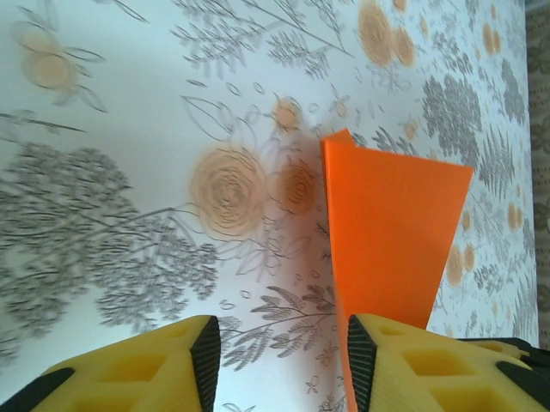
Prompt: gap between jaw tips and the paper plane at (391, 232)?
A: 88 millimetres B: 53 millimetres
Response: A

